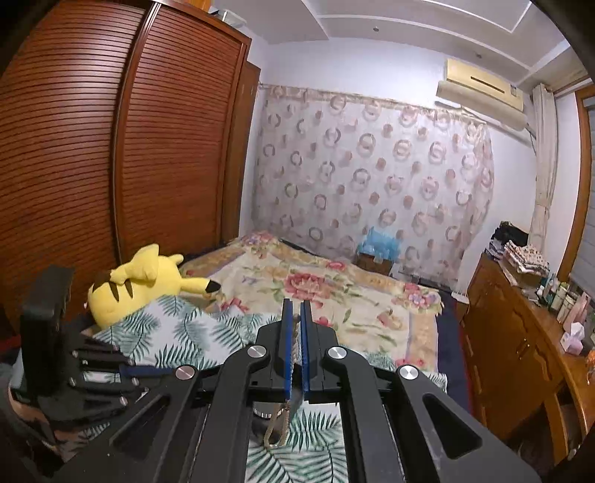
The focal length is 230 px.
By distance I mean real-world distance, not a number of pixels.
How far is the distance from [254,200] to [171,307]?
204.0 cm

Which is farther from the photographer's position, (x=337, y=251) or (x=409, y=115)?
(x=337, y=251)

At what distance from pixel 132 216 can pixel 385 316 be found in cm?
128.2

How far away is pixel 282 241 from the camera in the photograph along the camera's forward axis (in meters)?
1.62

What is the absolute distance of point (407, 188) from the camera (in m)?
1.77

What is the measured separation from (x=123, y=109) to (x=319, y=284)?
4.238 feet

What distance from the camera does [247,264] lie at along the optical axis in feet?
4.22

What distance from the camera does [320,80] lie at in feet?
5.68

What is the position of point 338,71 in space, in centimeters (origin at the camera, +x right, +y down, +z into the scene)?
(39.4, -168.5, 163.9)

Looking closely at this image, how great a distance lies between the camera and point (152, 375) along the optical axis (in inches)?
6.19

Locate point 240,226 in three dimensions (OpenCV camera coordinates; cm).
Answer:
(-64.5, -28.5, 257.2)

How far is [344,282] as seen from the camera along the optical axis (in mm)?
1287

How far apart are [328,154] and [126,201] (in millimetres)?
1694

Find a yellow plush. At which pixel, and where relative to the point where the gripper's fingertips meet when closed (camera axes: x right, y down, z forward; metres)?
(149,282), offset (-0.521, 0.077, 0.557)

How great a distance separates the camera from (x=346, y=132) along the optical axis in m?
1.82

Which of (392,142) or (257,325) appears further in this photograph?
(392,142)

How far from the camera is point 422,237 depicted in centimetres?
181.3

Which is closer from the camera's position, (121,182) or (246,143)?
(121,182)
